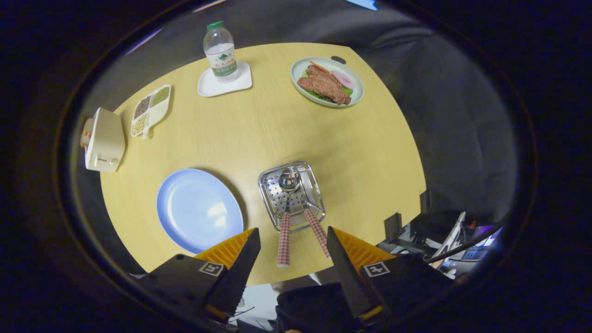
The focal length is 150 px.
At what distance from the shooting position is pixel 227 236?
10.01 inches

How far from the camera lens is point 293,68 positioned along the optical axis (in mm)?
301

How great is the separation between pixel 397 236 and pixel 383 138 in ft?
1.026

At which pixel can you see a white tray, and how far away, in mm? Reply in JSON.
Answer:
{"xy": [225, 82], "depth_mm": 278}

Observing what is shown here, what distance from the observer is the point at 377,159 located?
1.138 feet

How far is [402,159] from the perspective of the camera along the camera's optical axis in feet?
1.202

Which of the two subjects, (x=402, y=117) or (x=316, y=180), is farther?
(x=402, y=117)

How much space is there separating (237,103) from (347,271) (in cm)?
37.8

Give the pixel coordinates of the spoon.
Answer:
(287,203)

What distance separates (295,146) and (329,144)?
0.076 metres

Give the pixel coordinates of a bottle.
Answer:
[220, 51]

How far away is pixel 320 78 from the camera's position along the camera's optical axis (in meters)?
0.299

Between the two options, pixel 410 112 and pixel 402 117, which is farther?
pixel 410 112

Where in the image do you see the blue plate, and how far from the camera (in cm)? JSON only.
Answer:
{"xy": [199, 211], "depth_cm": 25.1}

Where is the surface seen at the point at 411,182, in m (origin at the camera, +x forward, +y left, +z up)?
(0.366, -0.341, -0.035)

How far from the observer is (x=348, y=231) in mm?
312

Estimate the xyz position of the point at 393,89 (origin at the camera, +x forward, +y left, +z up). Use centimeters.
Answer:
(55.7, -49.4, 49.7)

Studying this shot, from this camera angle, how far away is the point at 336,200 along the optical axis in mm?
314

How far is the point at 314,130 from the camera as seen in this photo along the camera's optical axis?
0.324 meters

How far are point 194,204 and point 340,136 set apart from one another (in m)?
0.365

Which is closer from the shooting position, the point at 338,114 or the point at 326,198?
the point at 326,198

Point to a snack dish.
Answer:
(150,110)

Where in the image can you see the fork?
(317, 226)
